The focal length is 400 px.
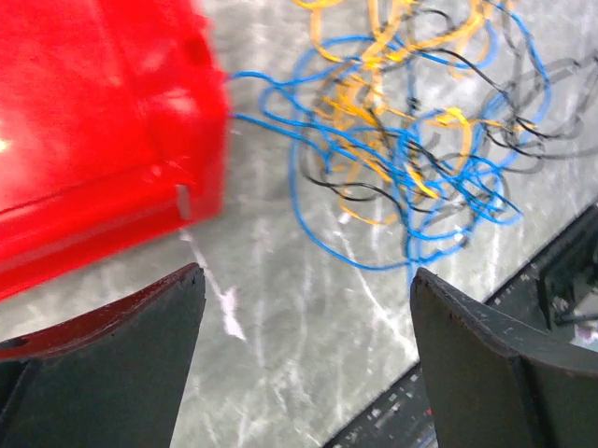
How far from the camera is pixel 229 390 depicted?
222 mm

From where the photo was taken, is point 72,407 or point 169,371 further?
point 169,371

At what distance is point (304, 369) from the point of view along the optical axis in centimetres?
24.5

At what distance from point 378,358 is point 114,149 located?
20.9cm

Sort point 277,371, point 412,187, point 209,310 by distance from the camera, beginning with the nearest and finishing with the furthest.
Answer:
point 209,310
point 277,371
point 412,187

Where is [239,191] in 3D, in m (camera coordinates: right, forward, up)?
(-0.029, 0.205, 0.016)

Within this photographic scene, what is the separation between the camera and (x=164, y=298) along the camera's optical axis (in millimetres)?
112

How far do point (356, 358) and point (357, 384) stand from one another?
0.02m

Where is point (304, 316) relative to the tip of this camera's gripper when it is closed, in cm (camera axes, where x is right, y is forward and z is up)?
(0.0, 8.9, -3.6)

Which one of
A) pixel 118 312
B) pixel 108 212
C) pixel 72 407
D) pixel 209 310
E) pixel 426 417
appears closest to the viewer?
pixel 72 407

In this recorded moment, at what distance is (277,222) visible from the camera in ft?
0.72

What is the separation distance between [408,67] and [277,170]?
0.356 ft

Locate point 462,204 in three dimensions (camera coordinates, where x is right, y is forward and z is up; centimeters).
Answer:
(12.1, 29.0, 1.4)

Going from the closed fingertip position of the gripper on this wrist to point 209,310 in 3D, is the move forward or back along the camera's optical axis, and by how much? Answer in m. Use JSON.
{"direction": "forward", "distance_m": 0.059}

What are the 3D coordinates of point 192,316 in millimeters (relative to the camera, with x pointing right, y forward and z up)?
(-35, 135, -31)

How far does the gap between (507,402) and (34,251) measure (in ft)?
0.44

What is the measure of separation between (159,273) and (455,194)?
20.5 centimetres

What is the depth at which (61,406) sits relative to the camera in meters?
0.07

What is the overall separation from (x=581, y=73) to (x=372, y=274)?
0.27m

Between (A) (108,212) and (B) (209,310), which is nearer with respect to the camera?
(A) (108,212)

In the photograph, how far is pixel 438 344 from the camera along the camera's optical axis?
0.11 meters

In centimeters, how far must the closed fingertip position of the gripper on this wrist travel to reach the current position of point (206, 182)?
5.0

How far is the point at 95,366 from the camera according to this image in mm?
80

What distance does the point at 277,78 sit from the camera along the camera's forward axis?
20.4 cm

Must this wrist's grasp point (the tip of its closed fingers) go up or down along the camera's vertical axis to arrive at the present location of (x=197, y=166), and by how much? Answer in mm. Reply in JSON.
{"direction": "up", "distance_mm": 38}

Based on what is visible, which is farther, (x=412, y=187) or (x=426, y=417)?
(x=426, y=417)

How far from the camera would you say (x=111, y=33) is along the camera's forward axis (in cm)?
16.4
